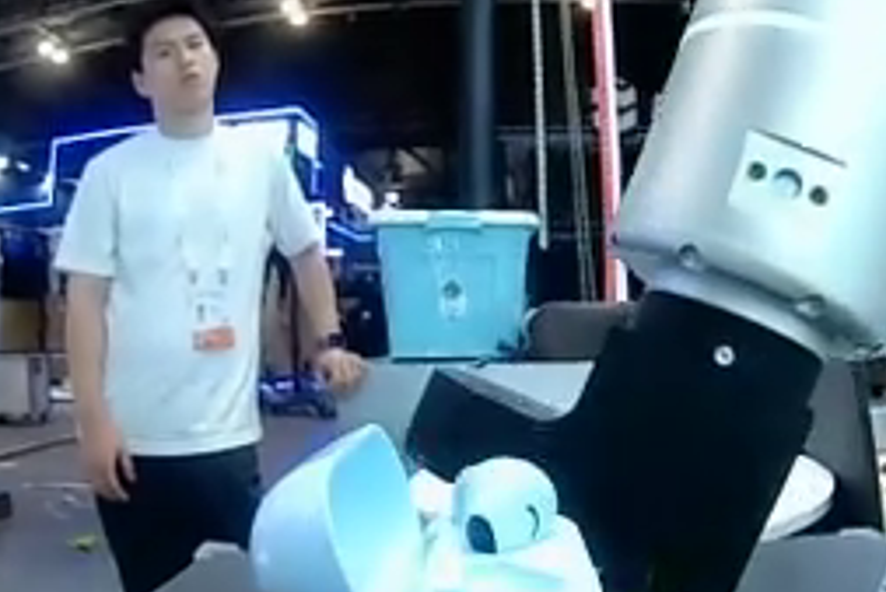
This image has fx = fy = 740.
> I'd like the distance from the camera to the earbud. Report lengths in centimeters. Just the number.
9.6
> Does the earbud measure wider than 3 cm across?
no
